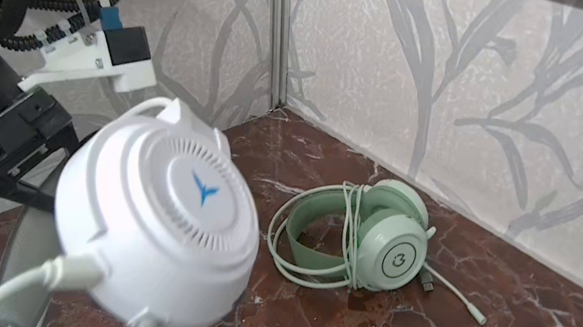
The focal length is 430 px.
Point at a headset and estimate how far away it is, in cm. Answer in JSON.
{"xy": [384, 235], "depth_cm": 54.2}
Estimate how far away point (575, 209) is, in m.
0.646
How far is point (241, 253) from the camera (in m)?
0.196
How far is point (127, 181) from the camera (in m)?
0.171
